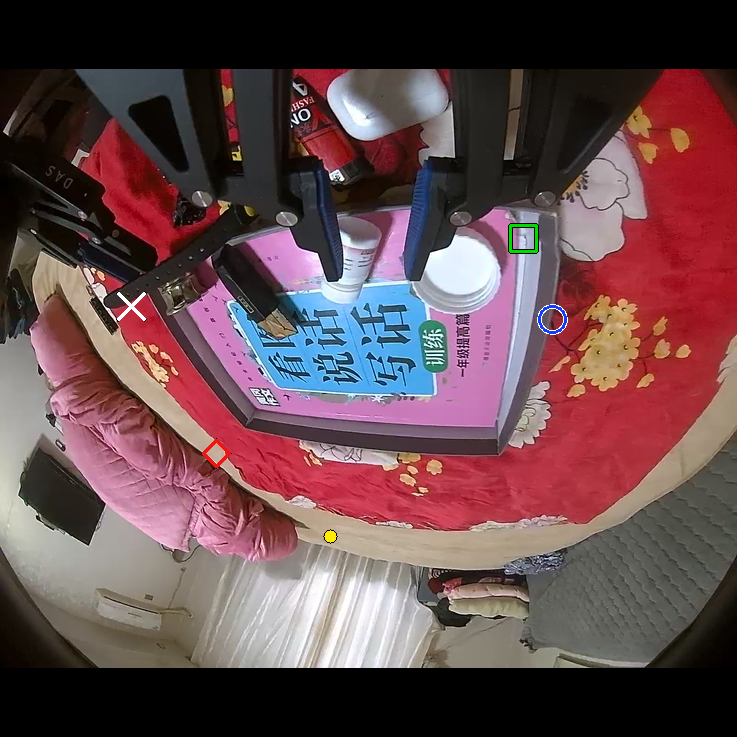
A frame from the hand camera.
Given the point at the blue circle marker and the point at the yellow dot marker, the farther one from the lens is the point at the yellow dot marker.
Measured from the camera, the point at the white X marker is 27.8 cm away.
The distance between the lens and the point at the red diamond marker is 61.6 cm.
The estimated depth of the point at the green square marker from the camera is 13.5 cm.
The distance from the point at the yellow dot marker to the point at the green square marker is 132.2 cm.
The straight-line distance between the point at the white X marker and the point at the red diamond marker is 48.1 cm.
